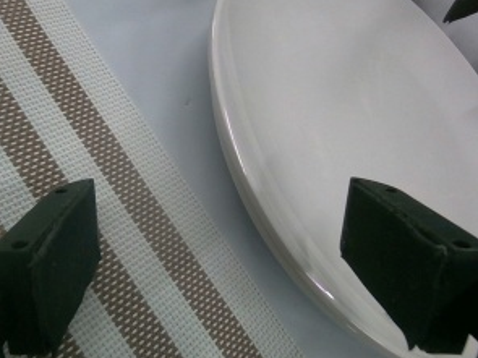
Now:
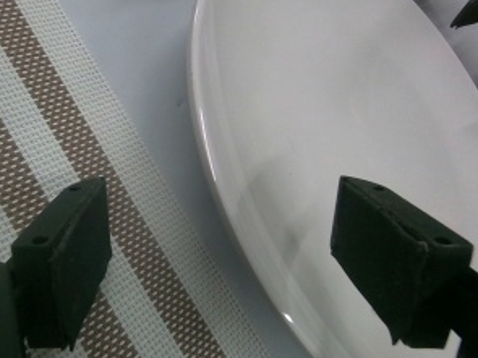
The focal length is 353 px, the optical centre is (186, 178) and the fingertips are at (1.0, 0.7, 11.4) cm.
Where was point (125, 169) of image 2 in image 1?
[142, 163]
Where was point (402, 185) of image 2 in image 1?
[412, 174]
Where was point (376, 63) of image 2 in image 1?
[378, 57]
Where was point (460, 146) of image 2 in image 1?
[460, 130]
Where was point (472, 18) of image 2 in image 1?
[462, 12]
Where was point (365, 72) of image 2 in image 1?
[367, 65]
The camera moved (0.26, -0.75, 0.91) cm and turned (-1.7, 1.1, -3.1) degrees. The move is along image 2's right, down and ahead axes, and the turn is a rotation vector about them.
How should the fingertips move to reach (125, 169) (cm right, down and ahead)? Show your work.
Same point in image 1: (142, 163)
Lens distortion: small
Corrected for the turn = (142, 163) rotated by (1.7, -1.1, 3.1) degrees = (136, 150)
Parallax in y = 150 - 169 = -19 px
Pixels from centre = 150 - 178 = -28 px
Depth = (focal length · move down - pixels from centre · move ahead) / parallax = (353 · (-0.75) - (-28) · 0.91) / (-19) = (-264.75 - (-25.48)) / (-19) = -239.27 / (-19) = 12.6 cm
Right of the camera = (x - centre x) · depth / focal length = (125 - 186) · 12.6 / 353 = -2.2 cm
Down from the camera = (y - centre y) · depth / focal length = (169 - 178) · 12.6 / 353 = -0.3 cm
Offset = (right, down, depth) - fingertips = (-2.2, -0.3, 12.6) - (1.0, 0.7, 11.4) = (-3.2, -1.0, 1.2) cm
Is that point where the fingertips would close? no
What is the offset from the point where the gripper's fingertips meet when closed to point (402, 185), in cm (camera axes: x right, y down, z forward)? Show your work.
Same point in image 1: (412, 174)
Lens distortion: small
Corrected for the turn = (412, 174) rotated by (1.7, -1.1, 3.1) degrees = (403, 176)
Parallax in y = 176 - 185 = -9 px, too small to triangulate
Estimated depth ≈ 17.6 cm
Right of the camera = (x - centre x) · depth / focal length = (402 - 186) · 17.6 / 353 = 10.8 cm
Down from the camera = (y - centre y) · depth / focal length = (185 - 178) · 17.6 / 353 = 0.3 cm
Offset = (right, down, depth) - fingertips = (10.8, 0.3, 17.6) - (1.0, 0.7, 11.4) = (9.8, -0.4, 6.2) cm
Is that point where the fingertips would close? no
